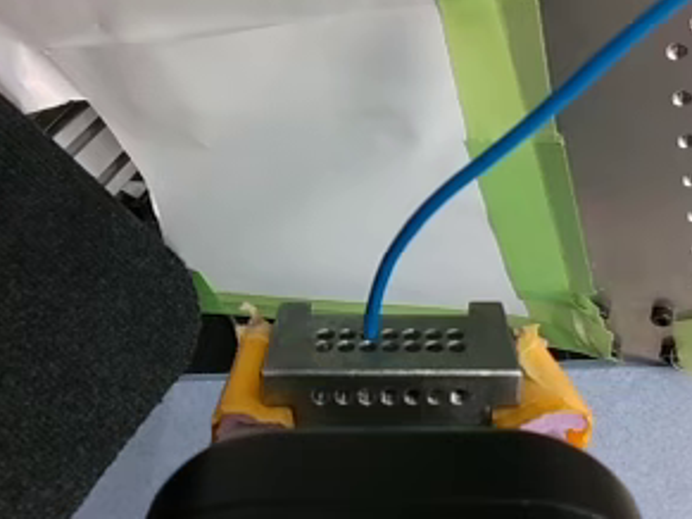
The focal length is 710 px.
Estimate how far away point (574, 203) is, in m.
0.326
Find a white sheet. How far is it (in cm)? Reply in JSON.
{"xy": [253, 58], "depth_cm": 34.9}
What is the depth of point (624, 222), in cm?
32.2
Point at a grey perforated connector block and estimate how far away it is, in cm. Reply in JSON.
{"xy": [431, 377], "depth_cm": 12.1}
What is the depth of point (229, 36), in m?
0.347
